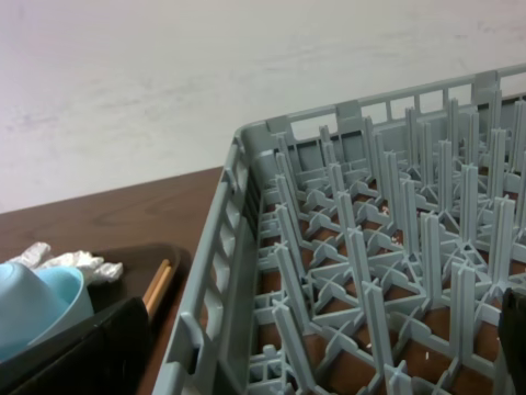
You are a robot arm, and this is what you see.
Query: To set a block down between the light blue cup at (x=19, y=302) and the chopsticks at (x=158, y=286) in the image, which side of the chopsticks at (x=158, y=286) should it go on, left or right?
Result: Left
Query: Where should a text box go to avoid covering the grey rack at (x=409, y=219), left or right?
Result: Left
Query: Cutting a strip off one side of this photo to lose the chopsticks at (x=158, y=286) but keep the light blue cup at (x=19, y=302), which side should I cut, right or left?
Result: Right
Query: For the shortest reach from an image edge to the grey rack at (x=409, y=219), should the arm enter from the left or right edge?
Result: Right
